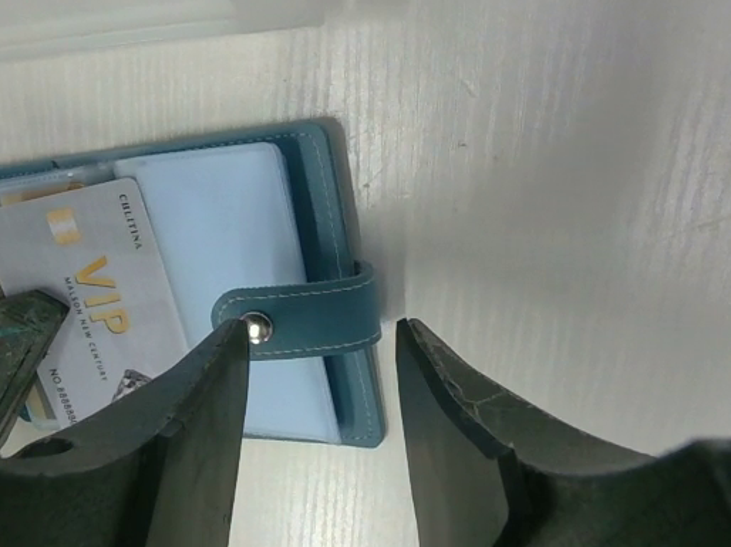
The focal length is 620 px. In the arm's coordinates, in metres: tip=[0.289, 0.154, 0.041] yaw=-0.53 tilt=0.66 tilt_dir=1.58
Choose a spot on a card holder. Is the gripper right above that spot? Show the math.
Card holder: at (323, 311)
Where the gripper would land: (343, 305)
Gap right in the picture ≈ -0.006 m
Gap up in the picture ≈ -0.002 m
Picture right, in the arm's axes = (cos(yaw), sin(yaw)) = (cos(-0.53), sin(-0.53)) = (0.863, -0.506)
Picture up, in the arm's axes = (-sin(yaw), cos(yaw)) = (0.506, 0.863)
Move = gap right · picture right + gap up · picture up = -0.006 · (0.863, -0.506) + (-0.002) · (0.506, 0.863) = (-0.006, 0.001) m
New position = tip + move = (0.289, 0.154) + (-0.006, 0.001) = (0.283, 0.155) m
Distance to move = √((-0.006)² + 0.001²) = 0.006 m
Lined up (within 0.02 m)? 0.006 < 0.02, so yes
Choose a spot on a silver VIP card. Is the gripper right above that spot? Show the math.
Silver VIP card: at (71, 247)
Where the gripper would land: (343, 305)
Gap right in the picture ≈ -0.095 m
Gap up in the picture ≈ 0.004 m
Picture right, in the arm's axes = (cos(yaw), sin(yaw)) = (cos(-0.53), sin(-0.53)) = (0.863, -0.506)
Picture up, in the arm's axes = (-sin(yaw), cos(yaw)) = (0.506, 0.863)
Move = gap right · picture right + gap up · picture up = -0.095 · (0.863, -0.506) + 0.004 · (0.506, 0.863) = (-0.080, 0.052) m
New position = tip + move = (0.289, 0.154) + (-0.080, 0.052) = (0.209, 0.206) m
Distance to move = √((-0.080)² + 0.052²) = 0.095 m
Lined up (within 0.02 m)? 0.095 ≥ 0.02, so no
